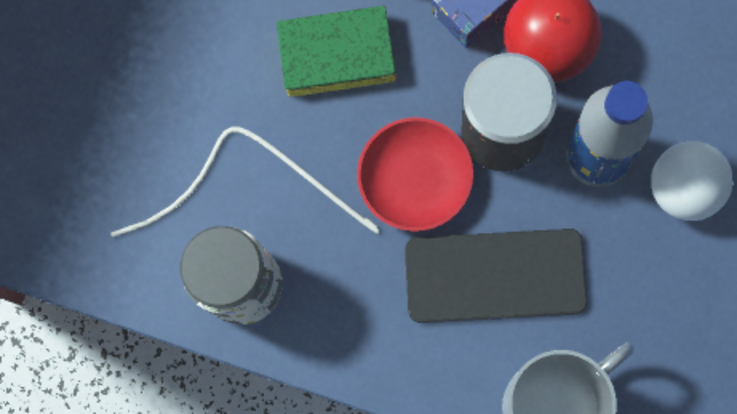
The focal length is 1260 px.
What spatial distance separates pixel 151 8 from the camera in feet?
3.755

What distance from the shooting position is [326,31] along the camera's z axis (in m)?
1.103

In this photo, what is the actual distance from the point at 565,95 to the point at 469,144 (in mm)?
106

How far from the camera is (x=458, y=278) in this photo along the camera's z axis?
1.072m

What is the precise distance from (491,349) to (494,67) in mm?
241

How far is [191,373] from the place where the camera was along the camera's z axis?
1.964m

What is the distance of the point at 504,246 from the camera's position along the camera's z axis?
3.526ft

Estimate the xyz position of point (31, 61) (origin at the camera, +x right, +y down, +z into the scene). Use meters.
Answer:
(-0.304, -0.131, 1.141)

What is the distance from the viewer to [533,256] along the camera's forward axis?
1.072m

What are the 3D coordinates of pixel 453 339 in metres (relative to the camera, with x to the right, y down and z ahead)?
(0.072, 0.113, 1.070)

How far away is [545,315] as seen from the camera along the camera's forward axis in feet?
3.493

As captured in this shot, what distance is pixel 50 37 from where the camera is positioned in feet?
3.756

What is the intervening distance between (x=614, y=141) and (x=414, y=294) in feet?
0.739

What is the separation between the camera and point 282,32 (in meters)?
1.105

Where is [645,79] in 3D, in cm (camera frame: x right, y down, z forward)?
(24.3, -11.2, 110.5)
